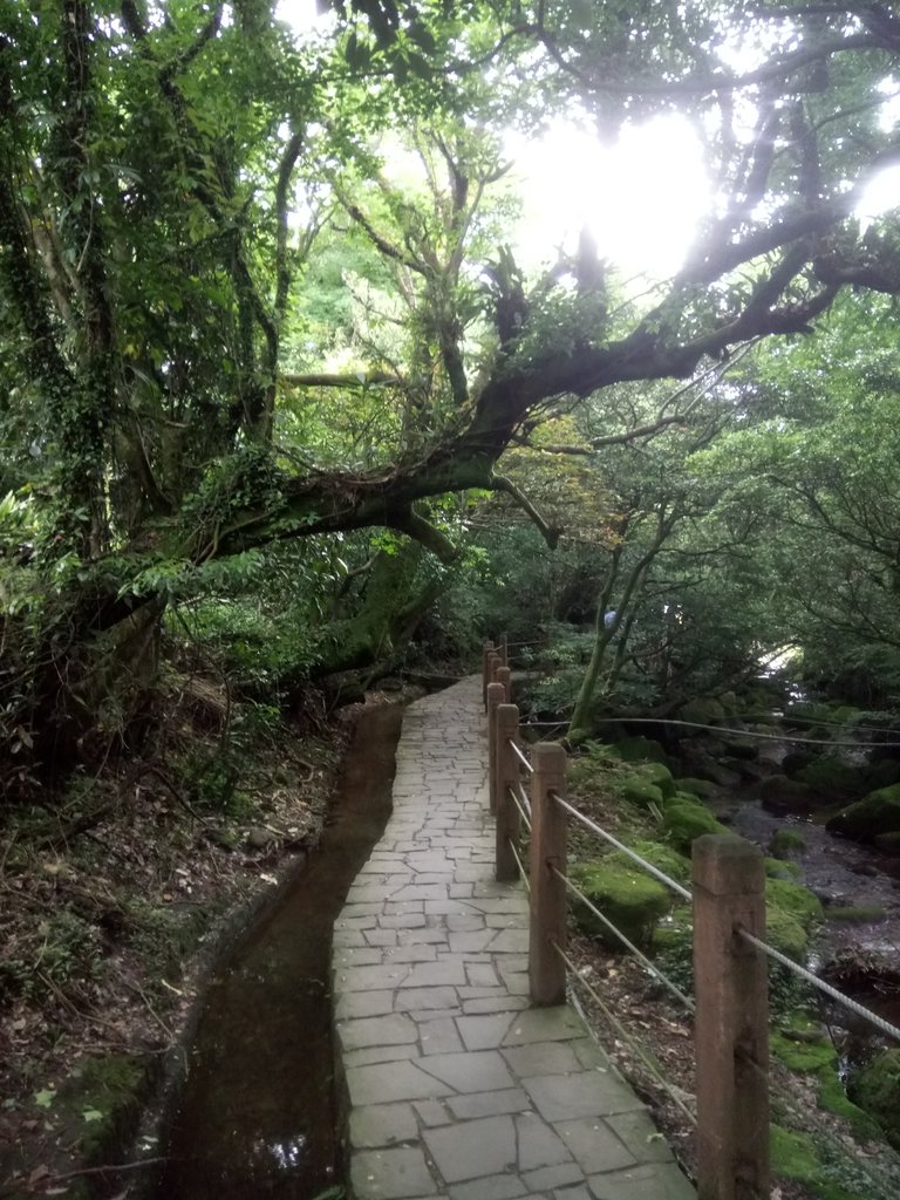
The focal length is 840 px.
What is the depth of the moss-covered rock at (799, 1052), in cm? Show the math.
Edges: (770, 1051), (836, 1054)
Real size ≈ 35.7 cm
Apparent size = √((836 - 770)² + (1054 - 1051)²) = 66 px
Distance = focal length · real size / apparent size = 840 · 35.7 / 66 = 454.4 cm
